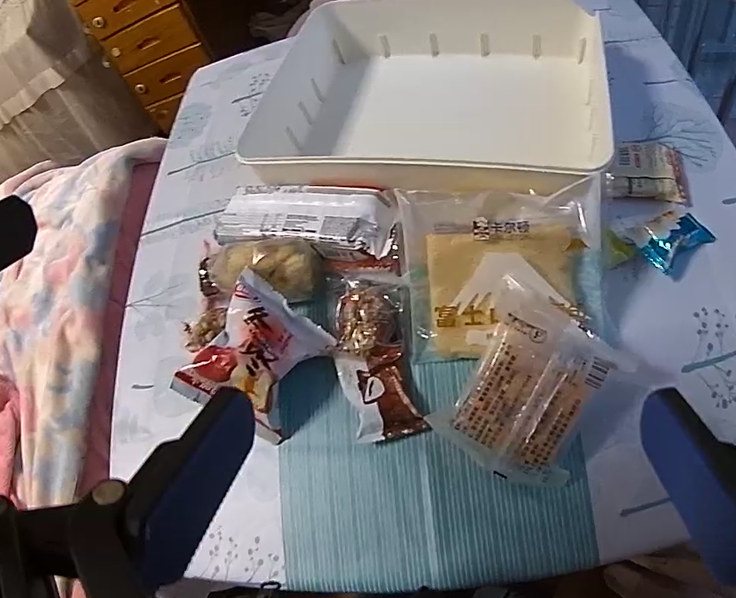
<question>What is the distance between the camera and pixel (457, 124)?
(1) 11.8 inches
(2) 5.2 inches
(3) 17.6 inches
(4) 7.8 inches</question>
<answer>(3)</answer>
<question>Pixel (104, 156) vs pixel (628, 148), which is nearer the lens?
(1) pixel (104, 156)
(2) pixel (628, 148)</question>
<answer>(2)</answer>
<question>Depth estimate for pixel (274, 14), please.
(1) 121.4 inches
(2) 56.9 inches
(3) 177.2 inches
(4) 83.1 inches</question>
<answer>(2)</answer>
